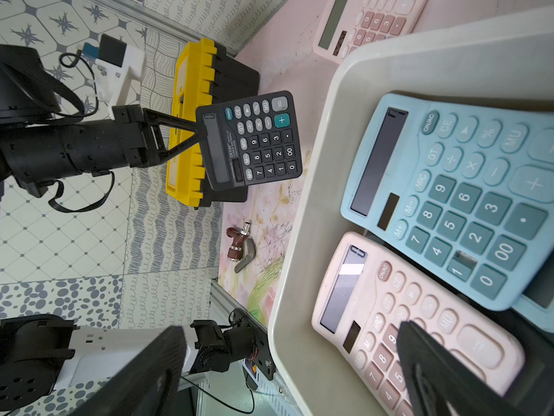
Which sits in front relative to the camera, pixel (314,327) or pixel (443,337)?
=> pixel (443,337)
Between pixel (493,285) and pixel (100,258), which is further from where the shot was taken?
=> pixel (100,258)
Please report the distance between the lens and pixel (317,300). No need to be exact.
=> approx. 26 cm
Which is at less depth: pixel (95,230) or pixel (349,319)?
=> pixel (349,319)
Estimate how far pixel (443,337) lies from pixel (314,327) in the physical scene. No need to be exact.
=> approx. 13 cm
